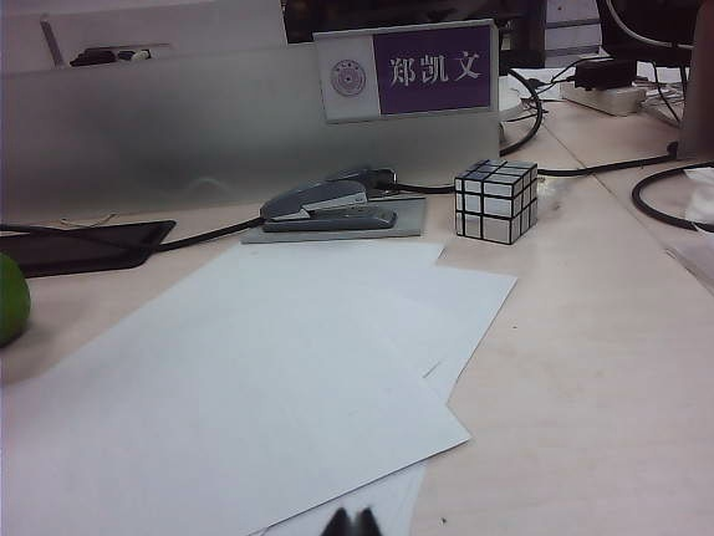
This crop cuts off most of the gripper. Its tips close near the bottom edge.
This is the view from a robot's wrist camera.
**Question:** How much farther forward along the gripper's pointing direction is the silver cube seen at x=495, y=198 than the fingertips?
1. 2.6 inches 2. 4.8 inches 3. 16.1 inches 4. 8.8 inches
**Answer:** 3

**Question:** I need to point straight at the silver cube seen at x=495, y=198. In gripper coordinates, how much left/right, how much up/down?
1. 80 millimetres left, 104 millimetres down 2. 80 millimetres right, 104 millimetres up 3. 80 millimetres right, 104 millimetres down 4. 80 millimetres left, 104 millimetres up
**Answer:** 3

